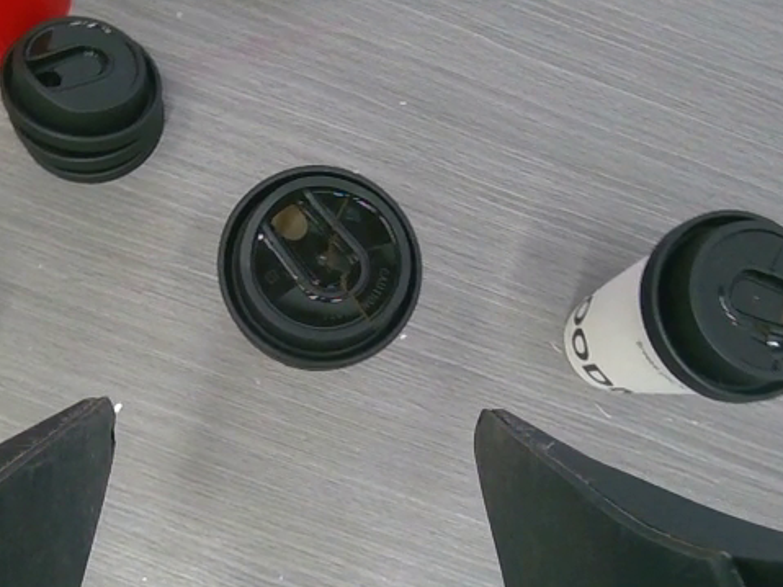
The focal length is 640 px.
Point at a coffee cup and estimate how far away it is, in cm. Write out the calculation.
Position in the image: (716, 316)
Edges: (693, 219), (693, 393)
Size in the image = 393 - 219 = 174 px
True size ≈ 7.9 cm
Distance from the camera = focal length × true size / size in the image = 640 × 7.9 / 174 = 29.1 cm
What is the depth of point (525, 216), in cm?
40.6
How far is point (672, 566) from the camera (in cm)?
7.1
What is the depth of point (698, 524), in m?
0.080
